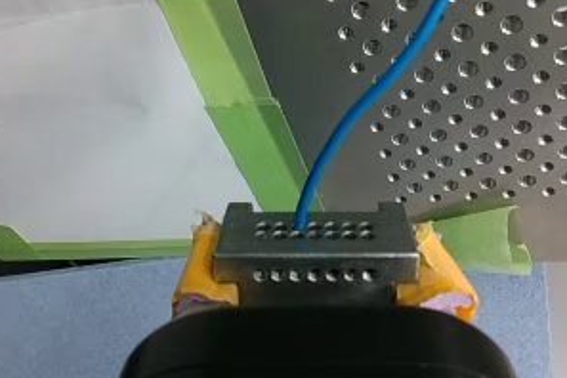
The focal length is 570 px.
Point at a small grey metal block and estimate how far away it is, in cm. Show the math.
Location: (336, 264)
Endpoints: (214, 255), (416, 253)
Size in pixels = √((416 - 214)² + (255 - 253)²) = 202 px
Actual size ≈ 4.1 cm
Distance from the camera = focal length × actual size / size in pixels = 570 × 4.1 / 202 = 11.6 cm
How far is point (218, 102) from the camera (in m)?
0.317
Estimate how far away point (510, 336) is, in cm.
47.6
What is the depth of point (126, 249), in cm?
47.5
